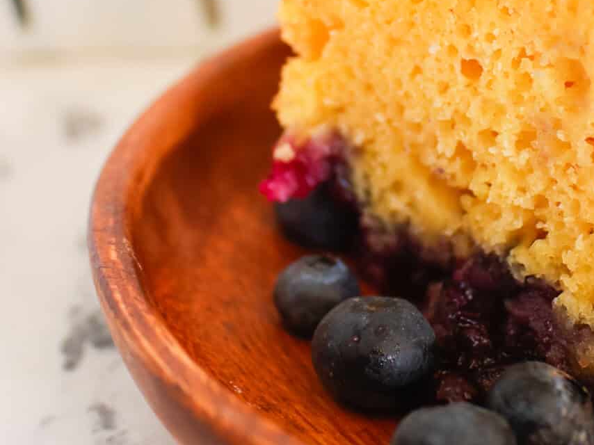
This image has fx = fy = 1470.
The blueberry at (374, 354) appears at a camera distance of 0.19 m.
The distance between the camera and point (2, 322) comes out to 0.22 m.
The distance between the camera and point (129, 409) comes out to 0.20 m.
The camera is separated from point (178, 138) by 0.24 m.
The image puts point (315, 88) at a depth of 0.23 m.
